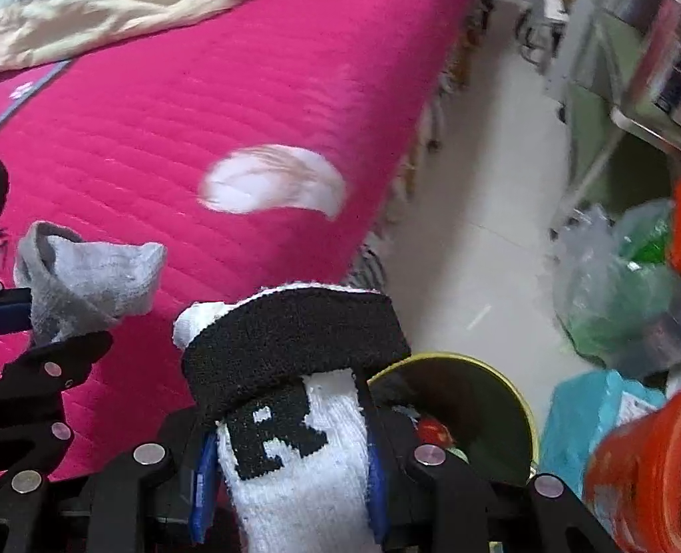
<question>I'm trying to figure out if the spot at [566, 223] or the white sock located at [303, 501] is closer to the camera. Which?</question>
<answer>The white sock located at [303, 501]</answer>
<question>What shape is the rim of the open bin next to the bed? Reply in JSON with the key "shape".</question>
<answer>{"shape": "round"}</answer>
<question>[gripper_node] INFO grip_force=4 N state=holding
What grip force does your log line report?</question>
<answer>4 N</answer>
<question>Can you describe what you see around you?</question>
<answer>I'm looking down at a bed with a bright pink quilted cover, with a pale cloth at its far end and a white patch near its edge. Two grippers are in view, each with a knitted item, one grey and one black and white. Beside the bed is a pale floor with an open bin, plastic bags and a large orange container.</answer>
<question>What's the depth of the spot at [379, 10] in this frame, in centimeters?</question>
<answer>37.3 cm</answer>
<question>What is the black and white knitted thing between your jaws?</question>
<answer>It looks like a sock with a black cuff.</answer>
